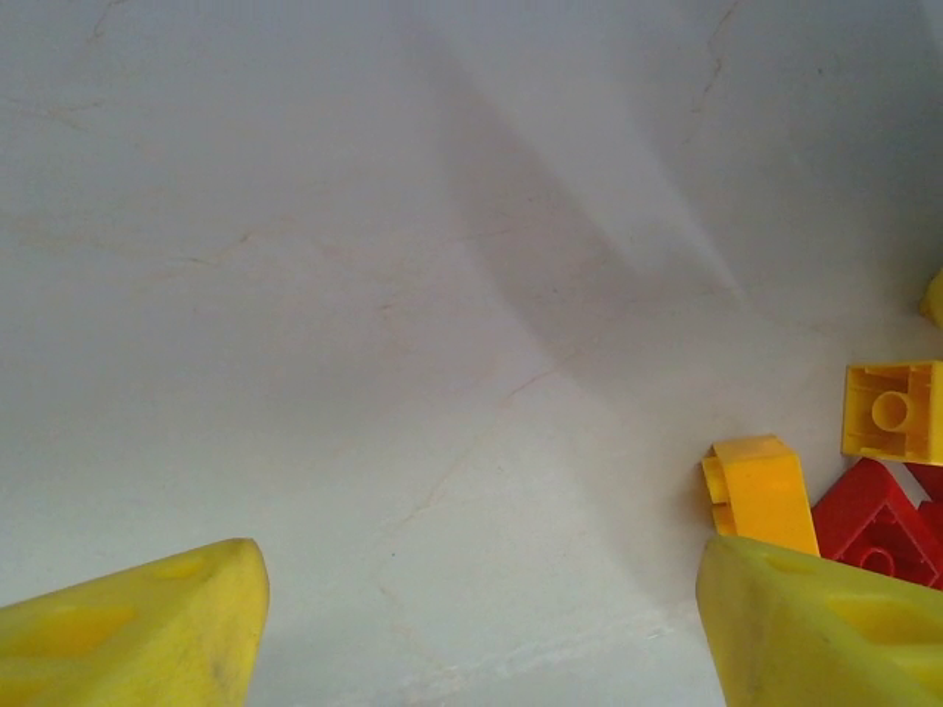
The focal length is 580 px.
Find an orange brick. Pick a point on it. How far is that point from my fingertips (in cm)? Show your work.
Where the fingertips would meet: at (481, 568), depth: about 9.4 cm
Orange brick: at (759, 494), depth: about 16.0 cm
Ahead = object depth - fingertip depth = 16.0 - 9.4 = 6.6 cm
Right of the fingertips: about 7.8 cm
Down from the fingertips: about 0.4 cm
Total distance = sqrt(ahead^2 + right^2 + down^2) = sqrt(6.6^2 + 7.8^2 + 0.4^2) = 10.2 cm
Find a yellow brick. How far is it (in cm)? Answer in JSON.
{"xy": [892, 413], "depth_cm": 18.5}
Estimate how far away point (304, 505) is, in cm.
15.6
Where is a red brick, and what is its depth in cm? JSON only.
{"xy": [881, 523], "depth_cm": 17.5}
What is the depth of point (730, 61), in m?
0.200
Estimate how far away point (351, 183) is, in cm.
16.5
